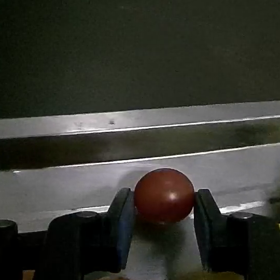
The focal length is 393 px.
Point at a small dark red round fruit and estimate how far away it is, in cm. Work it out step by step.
Location: (164, 196)
Edges: (164, 168), (164, 224)
Size in pixels = 224 − 168 = 56 px
True size ≈ 2.2 cm
Distance = focal length × true size ÷ size in pixels = 393 × 2.2 ÷ 56 = 15.4 cm
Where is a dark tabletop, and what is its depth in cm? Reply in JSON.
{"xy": [108, 40], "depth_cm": 21.0}
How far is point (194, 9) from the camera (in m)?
0.238
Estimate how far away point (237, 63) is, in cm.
22.2
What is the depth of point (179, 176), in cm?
15.2
